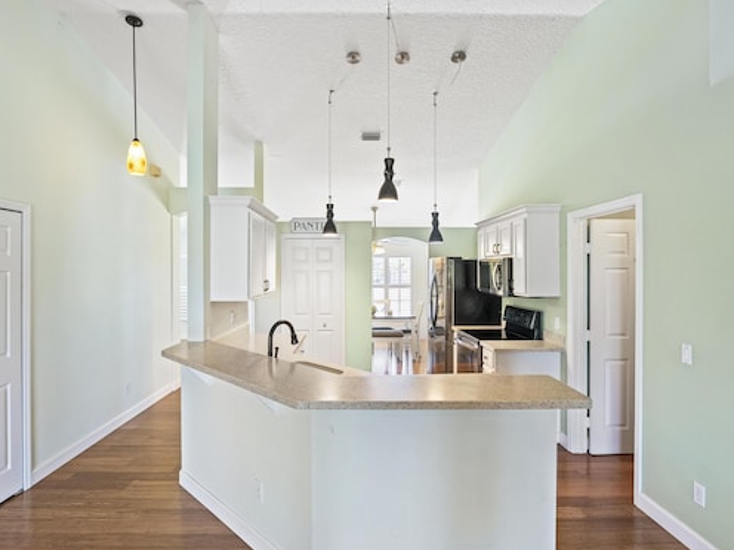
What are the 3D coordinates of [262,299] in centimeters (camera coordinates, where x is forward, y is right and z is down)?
(601, -161, 37)

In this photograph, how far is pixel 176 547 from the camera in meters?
2.19

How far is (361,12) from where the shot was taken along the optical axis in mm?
3057

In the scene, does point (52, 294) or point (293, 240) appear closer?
point (52, 294)

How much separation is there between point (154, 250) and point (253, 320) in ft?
6.21

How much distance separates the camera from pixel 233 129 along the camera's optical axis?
455cm

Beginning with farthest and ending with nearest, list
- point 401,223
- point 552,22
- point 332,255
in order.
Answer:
point 401,223 → point 332,255 → point 552,22

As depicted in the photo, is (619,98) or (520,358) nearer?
(619,98)

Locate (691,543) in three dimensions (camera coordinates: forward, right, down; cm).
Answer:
(230, 182, 151)

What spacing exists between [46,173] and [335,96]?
266 centimetres

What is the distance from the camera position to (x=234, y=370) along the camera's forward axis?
211 cm

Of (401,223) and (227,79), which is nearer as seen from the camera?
(227,79)

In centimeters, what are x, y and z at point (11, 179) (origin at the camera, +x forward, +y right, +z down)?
(263, -245, -65)

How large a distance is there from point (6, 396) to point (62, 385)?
0.51 m

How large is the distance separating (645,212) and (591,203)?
24.6 inches

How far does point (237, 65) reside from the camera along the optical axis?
3.50m

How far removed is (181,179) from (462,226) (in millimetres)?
5493

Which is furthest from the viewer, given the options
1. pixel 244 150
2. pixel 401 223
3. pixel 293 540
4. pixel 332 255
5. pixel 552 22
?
pixel 401 223

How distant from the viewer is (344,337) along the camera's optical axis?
6.02 metres

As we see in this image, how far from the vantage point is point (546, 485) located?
1.88 meters

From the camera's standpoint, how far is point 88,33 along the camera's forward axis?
3138mm

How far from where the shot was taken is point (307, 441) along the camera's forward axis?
1.88 m

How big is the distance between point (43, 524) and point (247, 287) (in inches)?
75.7
